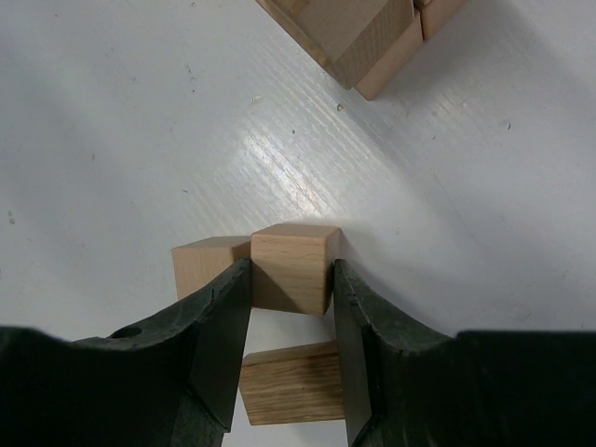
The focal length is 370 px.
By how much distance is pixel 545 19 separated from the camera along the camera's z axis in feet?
0.411

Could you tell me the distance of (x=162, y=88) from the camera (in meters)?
0.182

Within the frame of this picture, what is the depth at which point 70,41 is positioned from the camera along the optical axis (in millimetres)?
198

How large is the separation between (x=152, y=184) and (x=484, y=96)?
159 millimetres

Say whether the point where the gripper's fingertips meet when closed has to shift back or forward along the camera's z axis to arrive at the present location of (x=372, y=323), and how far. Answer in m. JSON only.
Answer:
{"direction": "back", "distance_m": 0.067}

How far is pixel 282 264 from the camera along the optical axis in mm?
136

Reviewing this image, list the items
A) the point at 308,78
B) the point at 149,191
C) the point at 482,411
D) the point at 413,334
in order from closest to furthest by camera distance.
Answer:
the point at 482,411, the point at 413,334, the point at 308,78, the point at 149,191

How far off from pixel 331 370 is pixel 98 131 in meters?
0.174

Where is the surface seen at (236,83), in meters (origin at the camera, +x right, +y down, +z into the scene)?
(-0.032, -0.064, 0.168)

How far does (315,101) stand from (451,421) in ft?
0.458

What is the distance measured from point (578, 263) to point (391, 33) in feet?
0.342

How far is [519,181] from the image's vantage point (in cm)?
13.4

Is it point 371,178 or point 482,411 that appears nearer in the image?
point 482,411

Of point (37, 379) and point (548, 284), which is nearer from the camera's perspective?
point (37, 379)

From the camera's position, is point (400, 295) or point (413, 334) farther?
point (400, 295)

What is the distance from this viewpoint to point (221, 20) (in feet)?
0.547

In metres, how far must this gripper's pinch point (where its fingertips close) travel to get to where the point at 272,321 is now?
0.041

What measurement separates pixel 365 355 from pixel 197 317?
42mm

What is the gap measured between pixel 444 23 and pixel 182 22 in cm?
11.9

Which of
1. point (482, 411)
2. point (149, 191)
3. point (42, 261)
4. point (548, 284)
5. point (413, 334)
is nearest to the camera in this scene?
point (482, 411)

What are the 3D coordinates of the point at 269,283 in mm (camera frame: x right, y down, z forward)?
(-14, 23, 139)

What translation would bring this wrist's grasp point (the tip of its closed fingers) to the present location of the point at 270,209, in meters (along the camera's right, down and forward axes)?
(-0.011, -0.024, 0.020)

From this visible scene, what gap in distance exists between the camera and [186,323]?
0.082 metres

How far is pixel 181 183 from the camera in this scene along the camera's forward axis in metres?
0.184

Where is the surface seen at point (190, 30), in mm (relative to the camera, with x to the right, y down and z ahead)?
(-55, -91, 173)

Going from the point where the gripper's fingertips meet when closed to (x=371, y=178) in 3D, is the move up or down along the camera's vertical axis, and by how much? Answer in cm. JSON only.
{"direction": "up", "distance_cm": 3.6}

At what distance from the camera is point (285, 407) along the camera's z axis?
0.163 meters
